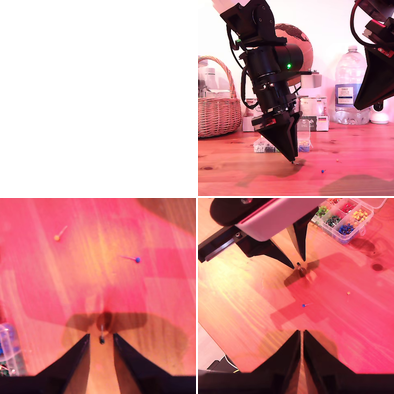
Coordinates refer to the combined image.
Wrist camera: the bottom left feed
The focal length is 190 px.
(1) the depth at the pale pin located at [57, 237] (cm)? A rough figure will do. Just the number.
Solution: 14
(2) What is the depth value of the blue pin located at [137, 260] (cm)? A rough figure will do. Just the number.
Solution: 14
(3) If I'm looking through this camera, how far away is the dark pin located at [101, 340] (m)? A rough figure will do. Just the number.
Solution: 0.14
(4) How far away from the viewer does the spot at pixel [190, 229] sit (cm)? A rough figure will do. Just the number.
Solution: 13
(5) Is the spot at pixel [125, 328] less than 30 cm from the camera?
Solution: Yes.
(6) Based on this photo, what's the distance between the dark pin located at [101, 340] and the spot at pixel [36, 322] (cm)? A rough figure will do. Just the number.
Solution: 5
